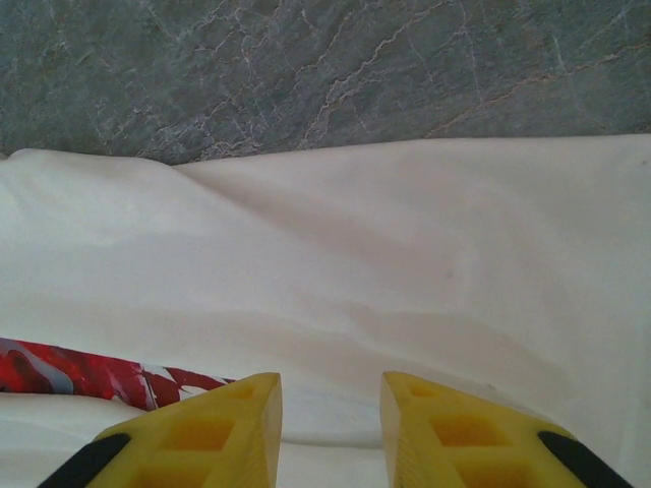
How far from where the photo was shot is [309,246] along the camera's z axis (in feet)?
0.511

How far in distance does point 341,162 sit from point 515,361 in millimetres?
95

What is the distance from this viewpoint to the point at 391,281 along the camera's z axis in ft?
0.487

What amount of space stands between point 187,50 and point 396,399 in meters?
0.154

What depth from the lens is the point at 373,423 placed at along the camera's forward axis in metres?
0.158

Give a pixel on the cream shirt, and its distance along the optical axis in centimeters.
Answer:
(356, 254), 15.1 centimeters

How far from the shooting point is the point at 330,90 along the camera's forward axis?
0.146 meters

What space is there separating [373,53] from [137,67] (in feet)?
0.334

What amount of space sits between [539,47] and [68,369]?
25.0 cm

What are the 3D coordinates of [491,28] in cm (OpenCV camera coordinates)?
(5.3, -6.9, 12.8)

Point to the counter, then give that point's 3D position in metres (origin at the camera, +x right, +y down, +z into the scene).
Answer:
(305, 71), at (-0.009, -0.063, 0.148)

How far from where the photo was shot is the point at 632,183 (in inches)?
4.83

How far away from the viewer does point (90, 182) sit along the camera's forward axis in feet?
0.591

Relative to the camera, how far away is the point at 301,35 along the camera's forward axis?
0.146 m

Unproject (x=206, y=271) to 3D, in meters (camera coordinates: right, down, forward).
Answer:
(-0.053, 0.013, 0.171)

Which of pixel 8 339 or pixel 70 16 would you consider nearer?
pixel 70 16

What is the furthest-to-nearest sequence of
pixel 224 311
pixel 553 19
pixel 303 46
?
pixel 224 311
pixel 303 46
pixel 553 19

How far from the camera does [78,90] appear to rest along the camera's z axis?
0.179 m

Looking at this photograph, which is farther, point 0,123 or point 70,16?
point 0,123
